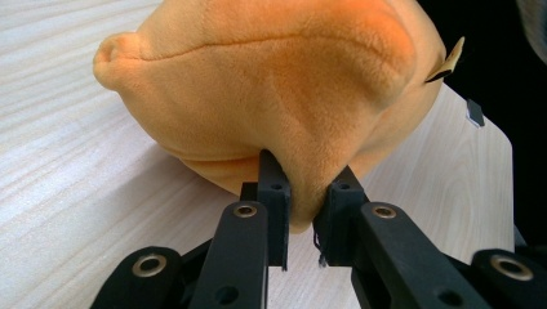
How much extra depth does the orange plush toy @ column 278, row 83 have over the spot at column 423, row 258? No need to be exact.
=> 2 cm
How much extra depth does the spot at column 467, row 251 have over the spot at column 356, row 193? No need to be exact.
=> 14 cm
Determine whether the spot at column 480, row 102 is positioned farther from the camera than the spot at column 10, row 94. Return a boolean.
=> true
Give me the range from the camera to the spot at column 53, row 177. No need to be exact.
=> 13 cm
